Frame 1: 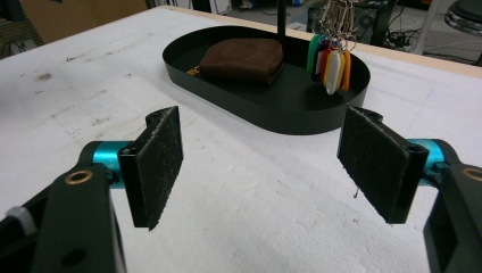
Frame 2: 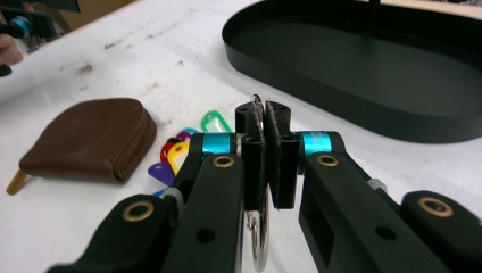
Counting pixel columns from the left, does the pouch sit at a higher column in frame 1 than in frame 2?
yes
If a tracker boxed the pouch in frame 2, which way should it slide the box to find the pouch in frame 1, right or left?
right
